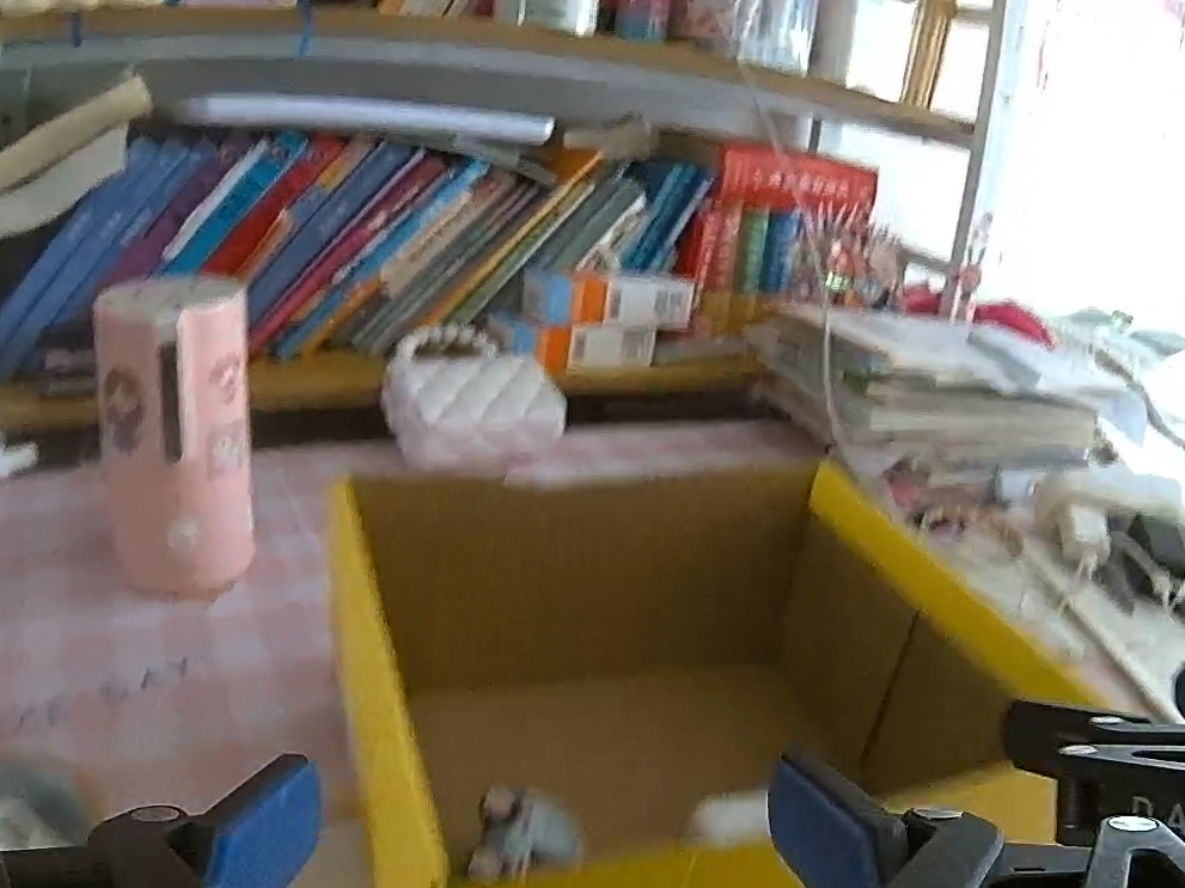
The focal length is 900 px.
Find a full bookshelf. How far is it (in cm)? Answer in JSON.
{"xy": [427, 207], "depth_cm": 70.4}
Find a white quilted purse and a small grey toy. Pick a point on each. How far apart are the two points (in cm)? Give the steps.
White quilted purse: pixel (471, 404), depth ≈ 64.9 cm
Small grey toy: pixel (529, 831), depth ≈ 33.3 cm
Difference in the image plane ≈ 22.2 cm
Depth difference = 64.9 - 33.3 = 31.6 cm
Distance = sqrt(difference in the image plane^2 + depth difference^2) = sqrt(22.2^2 + 31.6^2) = 38.6 cm
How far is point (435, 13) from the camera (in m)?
0.62
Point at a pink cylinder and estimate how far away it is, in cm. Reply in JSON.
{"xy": [176, 434], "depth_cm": 42.5}
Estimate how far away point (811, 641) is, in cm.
44.7
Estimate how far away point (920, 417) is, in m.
0.67
